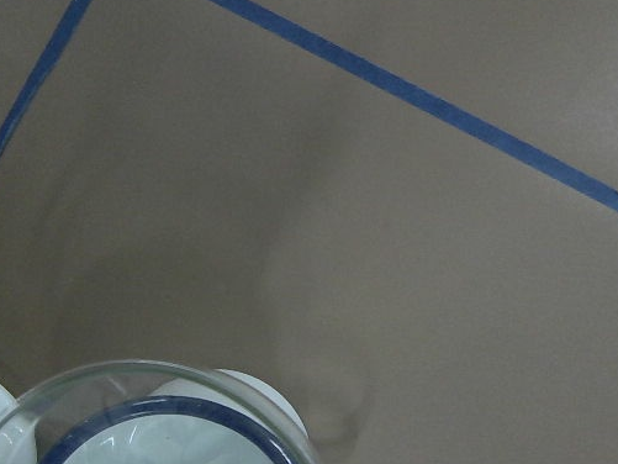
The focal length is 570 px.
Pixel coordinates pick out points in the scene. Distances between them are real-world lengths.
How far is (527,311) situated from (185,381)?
0.575 ft

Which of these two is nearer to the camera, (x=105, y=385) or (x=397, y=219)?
(x=105, y=385)

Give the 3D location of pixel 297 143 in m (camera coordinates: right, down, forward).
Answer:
(-0.006, -0.046, 0.303)

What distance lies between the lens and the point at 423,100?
30.3 cm

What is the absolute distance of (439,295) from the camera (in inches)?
11.67

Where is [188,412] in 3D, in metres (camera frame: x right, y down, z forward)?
(-0.044, 0.066, 0.205)

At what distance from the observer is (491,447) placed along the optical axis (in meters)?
0.290

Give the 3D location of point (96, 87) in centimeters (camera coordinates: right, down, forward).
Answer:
(-11.3, -7.7, 30.7)

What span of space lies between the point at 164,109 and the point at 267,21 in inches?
2.80

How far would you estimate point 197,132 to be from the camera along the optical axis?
305mm

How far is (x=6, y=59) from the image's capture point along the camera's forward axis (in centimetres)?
30.9

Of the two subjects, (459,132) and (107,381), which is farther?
(459,132)

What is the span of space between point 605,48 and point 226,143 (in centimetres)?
20.4

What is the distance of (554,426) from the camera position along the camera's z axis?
0.954 feet

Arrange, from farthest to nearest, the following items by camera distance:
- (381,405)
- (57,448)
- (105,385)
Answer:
(381,405) > (105,385) > (57,448)

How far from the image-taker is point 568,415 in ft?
0.956

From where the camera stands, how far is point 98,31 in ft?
1.015

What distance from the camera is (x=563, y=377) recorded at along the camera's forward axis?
293 millimetres

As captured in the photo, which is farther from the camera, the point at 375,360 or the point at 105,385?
the point at 375,360

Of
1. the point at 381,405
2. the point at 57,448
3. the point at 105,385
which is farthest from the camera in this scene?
the point at 381,405

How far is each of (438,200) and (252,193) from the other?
9.7 centimetres

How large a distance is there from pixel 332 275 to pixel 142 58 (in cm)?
15.3

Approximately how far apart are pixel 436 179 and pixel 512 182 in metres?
0.039
